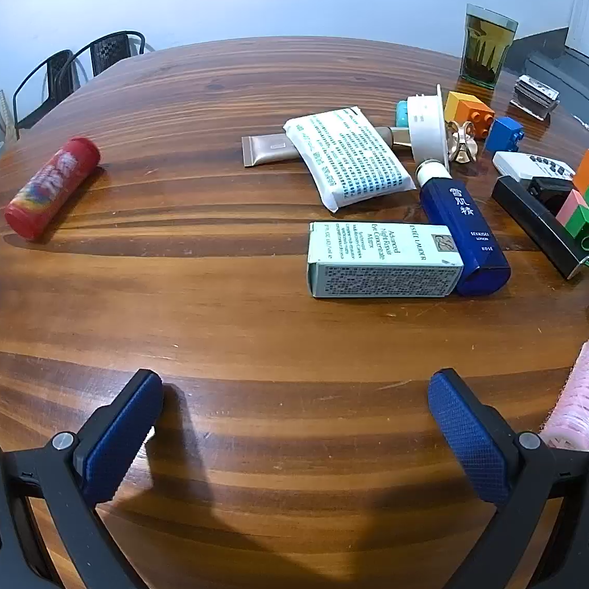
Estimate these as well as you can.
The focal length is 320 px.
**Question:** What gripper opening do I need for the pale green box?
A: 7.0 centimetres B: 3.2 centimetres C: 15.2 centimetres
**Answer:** B: 3.2 centimetres

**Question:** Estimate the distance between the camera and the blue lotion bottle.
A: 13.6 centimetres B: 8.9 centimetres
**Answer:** A: 13.6 centimetres

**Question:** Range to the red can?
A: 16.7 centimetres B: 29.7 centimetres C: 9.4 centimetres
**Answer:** A: 16.7 centimetres

